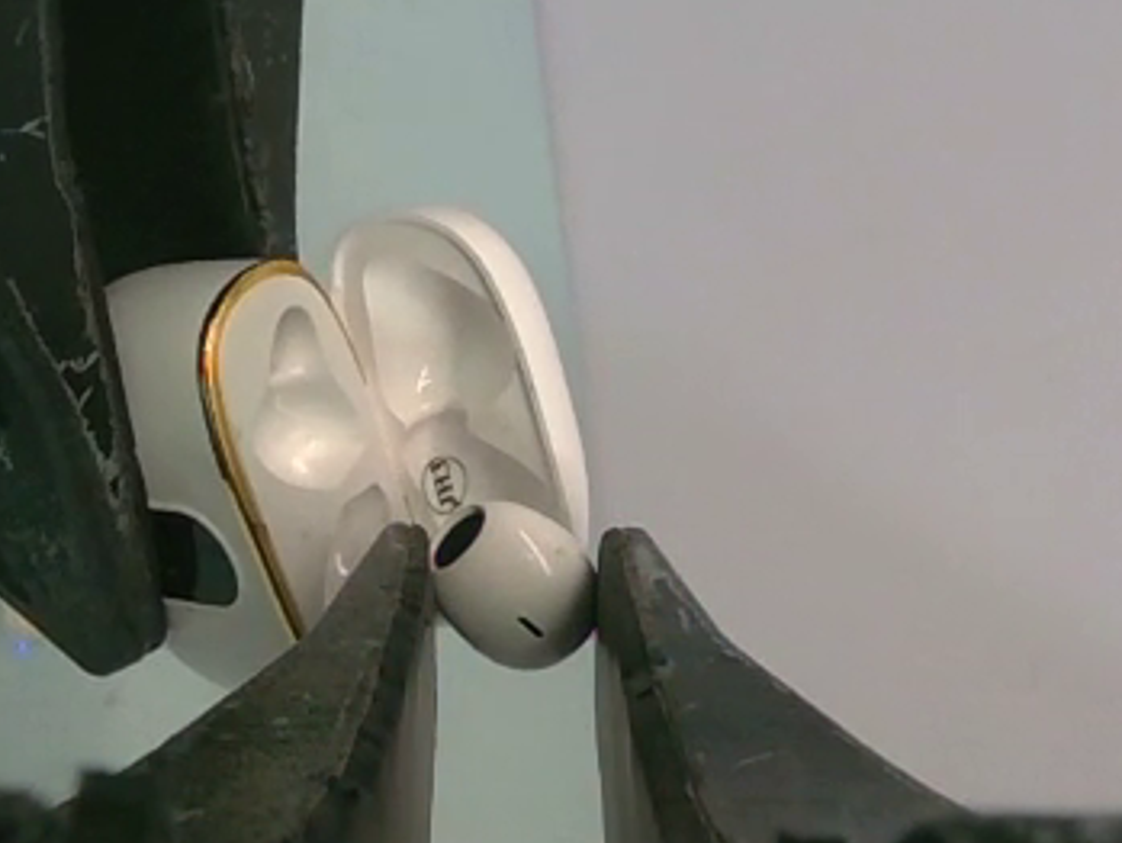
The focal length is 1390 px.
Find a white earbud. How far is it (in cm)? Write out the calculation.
Position in the image: (512, 574)
Endpoints: (514, 503), (514, 667)
Size in the image = 667 − 503 = 164 px
True size ≈ 1.6 cm
Distance from the camera = focal length × true size / size in the image = 1390 × 1.6 / 164 = 13.6 cm
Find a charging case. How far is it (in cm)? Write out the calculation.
Position in the image: (352, 400)
Endpoints: (150, 486), (570, 392)
Size in the image = √((570 − 150)² + (486 − 392)²) = 430 px
True size ≈ 4.5 cm
Distance from the camera = focal length × true size / size in the image = 1390 × 4.5 / 430 = 14.5 cm
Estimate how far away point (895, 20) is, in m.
0.740
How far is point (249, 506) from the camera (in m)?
0.136
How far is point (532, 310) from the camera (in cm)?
14.8
